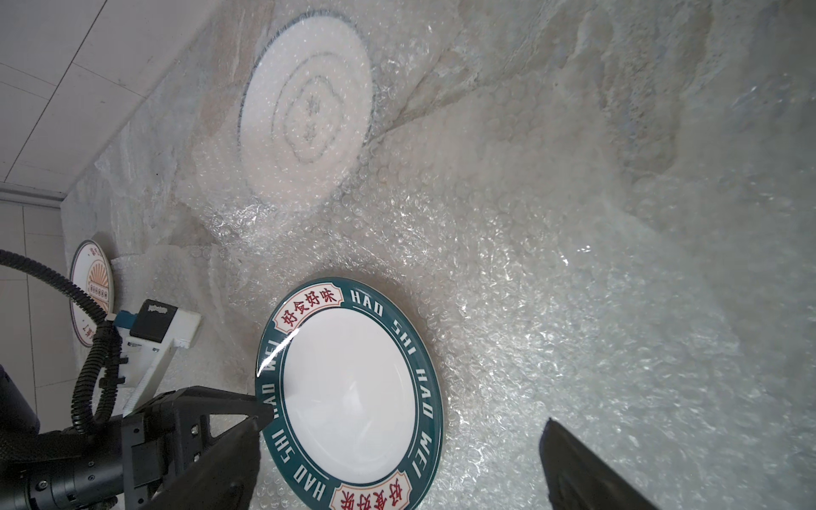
(1) Determine whether the gripper is lined up with the bubble wrap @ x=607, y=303 to a tolerance of 5 cm. Return a boolean.
Solution: False
(2) How far does the hand have to reach forward to get level with the bubble wrap?
Solution: 8.6 cm.
